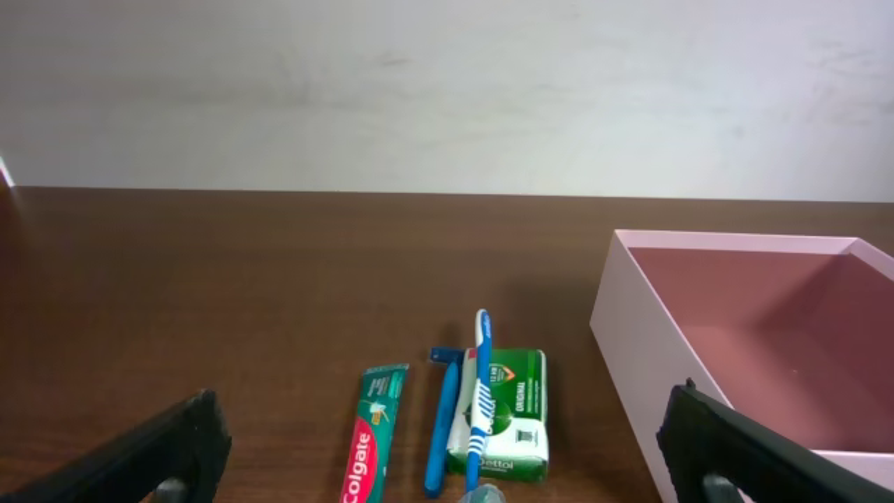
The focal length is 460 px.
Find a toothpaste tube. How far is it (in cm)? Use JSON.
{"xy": [383, 377], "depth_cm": 31.2}
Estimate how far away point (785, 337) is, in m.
0.382
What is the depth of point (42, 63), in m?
0.523
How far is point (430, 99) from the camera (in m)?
0.562
